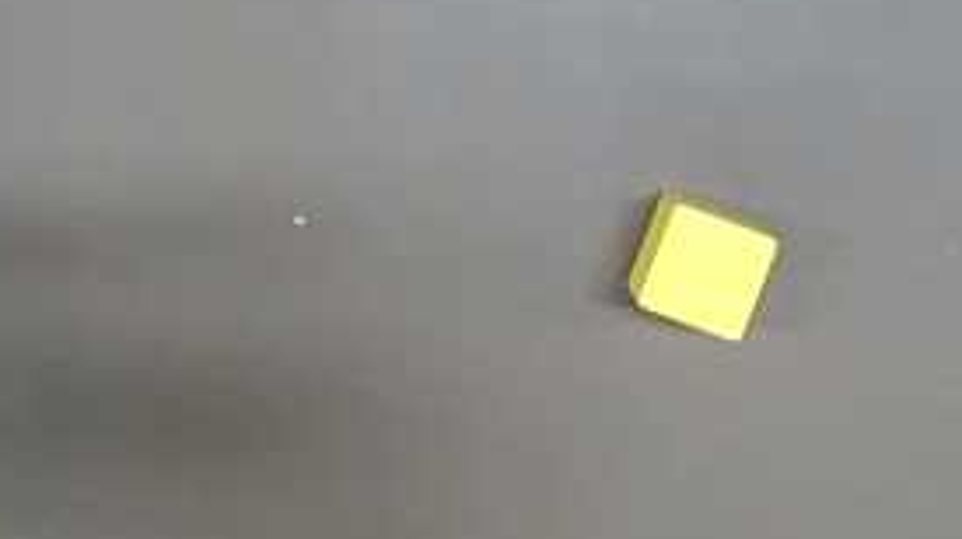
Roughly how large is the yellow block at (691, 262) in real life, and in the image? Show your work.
Physical span ≈ 5.5 cm
Edges: (645, 245), (759, 288)
Span in pixels = √((759 - 645)² + (288 - 245)²) = 122 px
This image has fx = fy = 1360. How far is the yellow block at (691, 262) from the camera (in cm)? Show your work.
Depth = focal length × physical span / span in pixels = 1360 × 5.5 / 122 = 61.3 cm
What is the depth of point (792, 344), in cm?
65.3
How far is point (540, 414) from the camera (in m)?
0.66
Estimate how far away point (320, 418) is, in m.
0.66
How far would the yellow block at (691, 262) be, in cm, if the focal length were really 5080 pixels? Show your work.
Depth = focal length × physical span / span in pixels = 5080 × 5.5 / 122 = 229.0 cm
